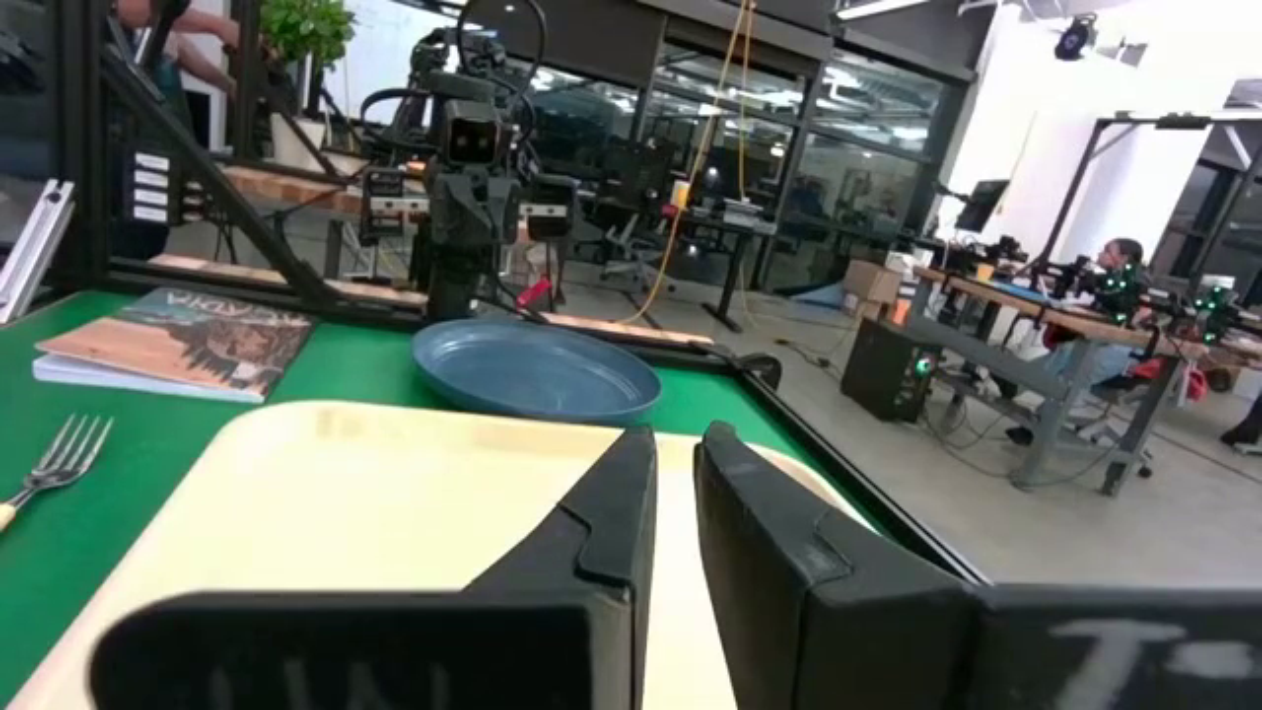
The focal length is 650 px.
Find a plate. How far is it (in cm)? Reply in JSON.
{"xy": [515, 367], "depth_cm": 68.2}
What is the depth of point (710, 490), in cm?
9.0
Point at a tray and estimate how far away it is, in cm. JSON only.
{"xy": [344, 496], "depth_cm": 41.3}
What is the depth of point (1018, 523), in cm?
260.7
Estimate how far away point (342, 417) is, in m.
0.48
